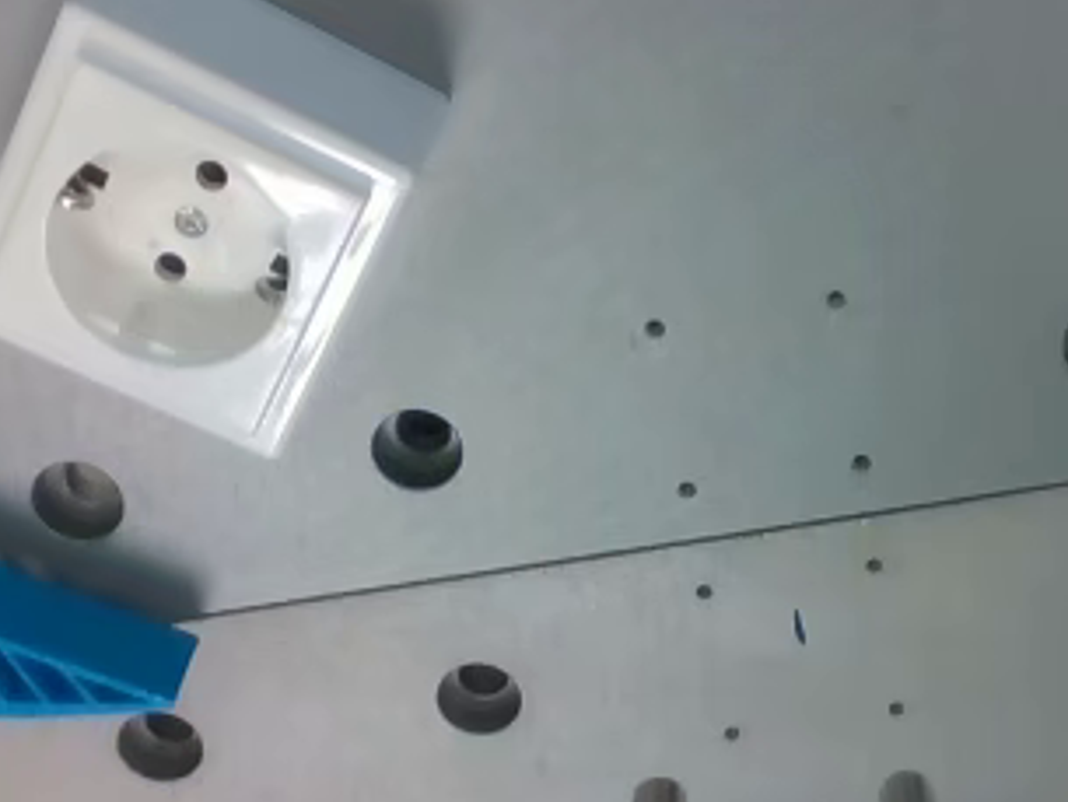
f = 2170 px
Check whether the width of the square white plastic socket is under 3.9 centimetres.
nope
